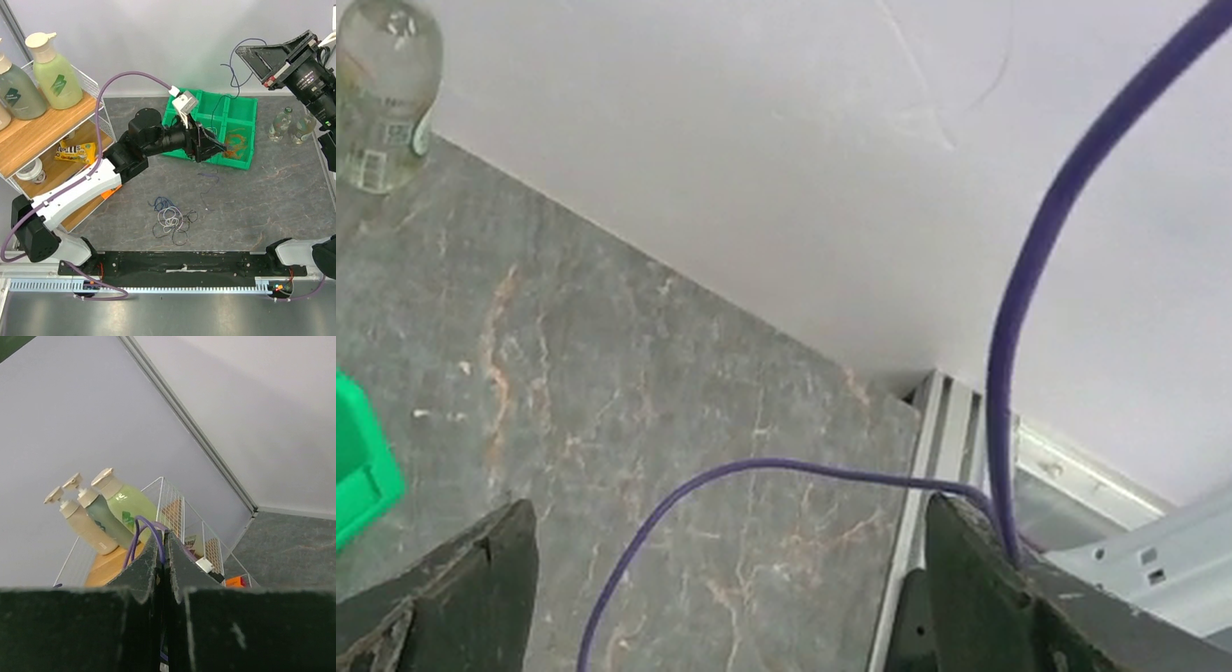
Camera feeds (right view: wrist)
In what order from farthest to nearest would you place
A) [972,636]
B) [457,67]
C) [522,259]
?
1. [457,67]
2. [522,259]
3. [972,636]

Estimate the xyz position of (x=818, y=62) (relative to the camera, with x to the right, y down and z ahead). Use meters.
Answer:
(0.023, -0.189, 0.638)

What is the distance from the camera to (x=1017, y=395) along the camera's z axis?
780 millimetres

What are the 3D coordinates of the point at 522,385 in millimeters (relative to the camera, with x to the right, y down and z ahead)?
(-172, 33, 580)

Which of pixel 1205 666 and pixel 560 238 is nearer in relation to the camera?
pixel 1205 666

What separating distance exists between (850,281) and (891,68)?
0.181 m

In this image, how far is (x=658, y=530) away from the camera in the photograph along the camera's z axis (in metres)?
0.559

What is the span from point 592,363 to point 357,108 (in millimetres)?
220

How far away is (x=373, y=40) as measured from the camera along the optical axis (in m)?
0.541

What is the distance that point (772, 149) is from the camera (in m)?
0.687

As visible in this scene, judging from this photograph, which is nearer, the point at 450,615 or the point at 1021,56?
the point at 450,615

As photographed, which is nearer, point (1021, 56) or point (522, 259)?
point (1021, 56)

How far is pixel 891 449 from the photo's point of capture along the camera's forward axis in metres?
0.703

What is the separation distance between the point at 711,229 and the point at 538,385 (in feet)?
0.736

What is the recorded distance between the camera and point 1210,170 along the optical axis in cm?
61.7

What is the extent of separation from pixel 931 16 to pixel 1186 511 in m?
0.349

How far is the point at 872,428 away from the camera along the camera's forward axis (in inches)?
27.81

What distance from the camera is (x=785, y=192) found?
0.707 m

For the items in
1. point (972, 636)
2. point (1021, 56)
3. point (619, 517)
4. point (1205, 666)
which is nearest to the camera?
point (1205, 666)

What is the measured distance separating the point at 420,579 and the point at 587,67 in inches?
24.79

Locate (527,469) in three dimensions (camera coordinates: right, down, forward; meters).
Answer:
(-0.160, 0.083, 0.542)

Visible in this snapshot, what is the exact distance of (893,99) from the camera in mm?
640

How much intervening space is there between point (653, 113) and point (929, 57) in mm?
210
